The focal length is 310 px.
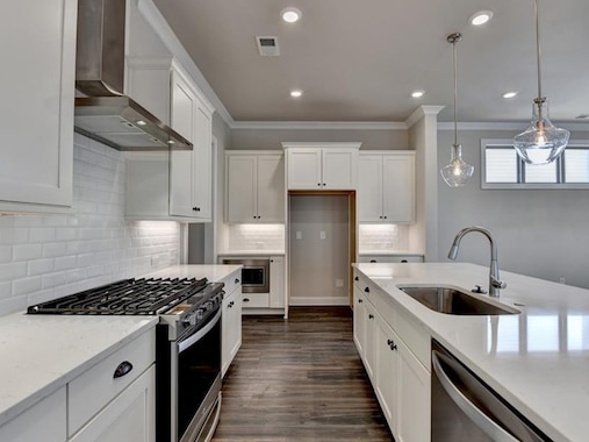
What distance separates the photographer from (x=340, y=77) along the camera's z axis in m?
3.48

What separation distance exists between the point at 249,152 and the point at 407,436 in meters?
4.13

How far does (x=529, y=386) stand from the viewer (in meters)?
0.69

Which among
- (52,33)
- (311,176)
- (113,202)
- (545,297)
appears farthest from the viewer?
(311,176)

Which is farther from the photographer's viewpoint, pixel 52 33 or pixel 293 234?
pixel 293 234

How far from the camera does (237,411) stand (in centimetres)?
226

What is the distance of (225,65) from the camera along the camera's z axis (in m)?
3.33

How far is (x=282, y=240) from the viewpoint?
5021mm

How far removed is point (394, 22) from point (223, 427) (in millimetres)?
3254

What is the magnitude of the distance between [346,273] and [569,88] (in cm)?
384

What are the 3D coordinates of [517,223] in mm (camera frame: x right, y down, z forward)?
(3691, 47, 4839)

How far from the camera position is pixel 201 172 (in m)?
2.86

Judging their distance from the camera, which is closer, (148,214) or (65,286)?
(65,286)

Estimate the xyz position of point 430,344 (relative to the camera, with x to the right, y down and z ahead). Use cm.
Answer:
(54, 49, 118)

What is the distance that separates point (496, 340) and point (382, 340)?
41.9 inches

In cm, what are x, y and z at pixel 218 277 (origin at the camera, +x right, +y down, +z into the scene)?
(-56, 43, 245)

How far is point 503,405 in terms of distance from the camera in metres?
0.74

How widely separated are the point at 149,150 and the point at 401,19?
7.12 feet

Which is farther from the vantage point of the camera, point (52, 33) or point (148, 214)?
point (148, 214)

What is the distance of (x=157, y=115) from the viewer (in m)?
2.26

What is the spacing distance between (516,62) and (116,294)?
4.02 metres

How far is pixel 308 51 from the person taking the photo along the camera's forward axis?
2.99 meters

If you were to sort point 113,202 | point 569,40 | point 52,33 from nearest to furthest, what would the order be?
point 52,33
point 113,202
point 569,40
